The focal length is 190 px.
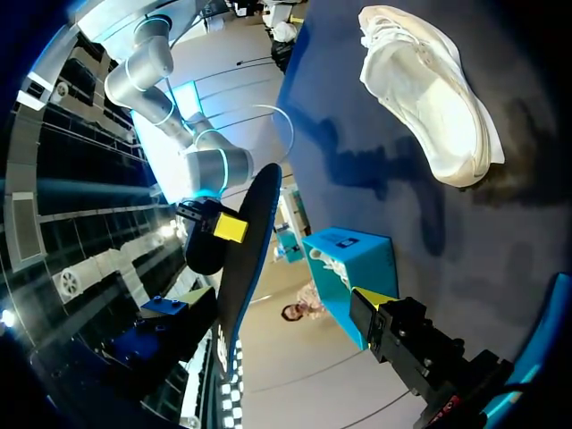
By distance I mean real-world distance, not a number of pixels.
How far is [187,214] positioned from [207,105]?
2235 millimetres

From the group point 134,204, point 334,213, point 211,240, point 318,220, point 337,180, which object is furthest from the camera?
point 134,204

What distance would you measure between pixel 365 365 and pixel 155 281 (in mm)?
5408

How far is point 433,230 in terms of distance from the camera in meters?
0.263

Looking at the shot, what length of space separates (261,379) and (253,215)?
2.261 m

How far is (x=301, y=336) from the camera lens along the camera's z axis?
203.2cm

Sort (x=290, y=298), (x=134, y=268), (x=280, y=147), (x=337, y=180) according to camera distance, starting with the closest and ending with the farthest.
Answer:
1. (x=337, y=180)
2. (x=280, y=147)
3. (x=290, y=298)
4. (x=134, y=268)

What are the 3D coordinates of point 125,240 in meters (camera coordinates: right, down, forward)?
(-4.047, 0.555, 3.545)

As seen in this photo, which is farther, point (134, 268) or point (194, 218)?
point (134, 268)

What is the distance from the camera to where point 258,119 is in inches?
79.11

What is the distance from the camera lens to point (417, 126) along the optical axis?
15.6 cm

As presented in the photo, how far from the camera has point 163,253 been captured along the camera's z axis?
5087 millimetres

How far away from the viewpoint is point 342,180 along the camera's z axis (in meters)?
0.540

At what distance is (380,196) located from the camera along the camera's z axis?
39.7 cm

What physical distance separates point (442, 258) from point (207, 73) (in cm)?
270.6

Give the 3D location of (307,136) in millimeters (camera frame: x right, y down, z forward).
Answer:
(89, -309, 656)

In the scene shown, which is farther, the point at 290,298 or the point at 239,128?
the point at 290,298

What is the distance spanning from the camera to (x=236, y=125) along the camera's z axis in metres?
1.970

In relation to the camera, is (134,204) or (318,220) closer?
(318,220)

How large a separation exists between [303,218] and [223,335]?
1.929 m

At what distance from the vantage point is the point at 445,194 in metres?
0.217

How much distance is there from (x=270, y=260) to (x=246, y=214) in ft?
8.267

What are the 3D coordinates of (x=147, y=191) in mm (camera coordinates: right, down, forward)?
(-4394, -884, 4907)
